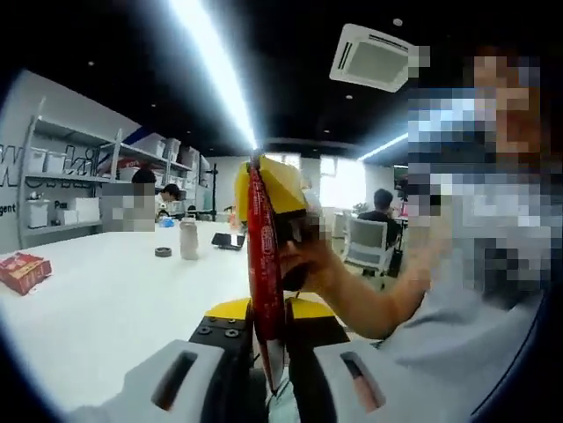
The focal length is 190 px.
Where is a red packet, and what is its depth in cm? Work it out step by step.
Pixel: (266, 291)
Endpoints: (250, 280), (280, 277)
Span in the image = sqrt((280 - 250)^2 + (280 - 277)^2) = 30 px
Actual span ≈ 1.5 cm
Depth = focal length * actual span / span in the image = 190 * 1.5 / 30 = 9.5 cm
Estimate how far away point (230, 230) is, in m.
1.47
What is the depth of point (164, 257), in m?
0.67
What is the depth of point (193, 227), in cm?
69.9
